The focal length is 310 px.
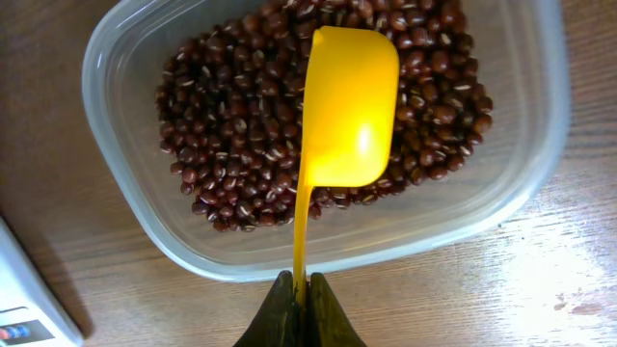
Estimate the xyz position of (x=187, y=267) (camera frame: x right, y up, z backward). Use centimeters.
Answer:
(-5.1, -4.1, -13.5)

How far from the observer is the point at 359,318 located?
0.712ft

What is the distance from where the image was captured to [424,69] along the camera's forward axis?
0.123 m

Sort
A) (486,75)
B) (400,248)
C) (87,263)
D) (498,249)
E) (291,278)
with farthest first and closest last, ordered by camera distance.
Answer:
(87,263), (498,249), (486,75), (400,248), (291,278)

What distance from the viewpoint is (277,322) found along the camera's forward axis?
0.063m

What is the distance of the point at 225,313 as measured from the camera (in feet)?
0.794

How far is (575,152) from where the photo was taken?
15.8cm

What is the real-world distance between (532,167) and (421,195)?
8.7cm

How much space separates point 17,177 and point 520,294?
1.200 feet

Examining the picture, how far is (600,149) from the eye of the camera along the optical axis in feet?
0.508

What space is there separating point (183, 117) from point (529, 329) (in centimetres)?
23.6

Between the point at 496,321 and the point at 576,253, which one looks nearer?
the point at 576,253

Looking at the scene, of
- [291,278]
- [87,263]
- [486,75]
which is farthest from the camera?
[87,263]

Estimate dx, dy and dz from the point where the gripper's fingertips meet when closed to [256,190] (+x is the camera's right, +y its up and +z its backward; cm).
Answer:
(-2.2, 2.7, -5.0)

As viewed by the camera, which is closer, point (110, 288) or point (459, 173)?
point (459, 173)

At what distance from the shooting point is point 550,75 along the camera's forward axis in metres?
0.085

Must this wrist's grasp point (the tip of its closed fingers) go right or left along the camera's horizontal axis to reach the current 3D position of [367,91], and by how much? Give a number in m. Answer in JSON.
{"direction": "right", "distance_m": 0.021}

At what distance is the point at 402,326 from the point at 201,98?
19.2 cm

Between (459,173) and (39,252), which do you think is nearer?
(459,173)

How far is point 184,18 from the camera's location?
117 mm

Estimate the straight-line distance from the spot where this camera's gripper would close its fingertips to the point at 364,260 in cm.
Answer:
3.4

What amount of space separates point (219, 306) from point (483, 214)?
206mm

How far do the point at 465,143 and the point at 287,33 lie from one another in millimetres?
84

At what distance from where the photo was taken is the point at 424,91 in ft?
0.410

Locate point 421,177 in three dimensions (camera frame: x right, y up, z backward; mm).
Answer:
(50, -2, -135)

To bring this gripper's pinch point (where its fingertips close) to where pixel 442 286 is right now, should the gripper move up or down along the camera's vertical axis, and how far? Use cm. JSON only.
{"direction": "down", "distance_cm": 3.7}

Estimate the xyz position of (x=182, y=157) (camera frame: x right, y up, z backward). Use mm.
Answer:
(-56, 7, -142)
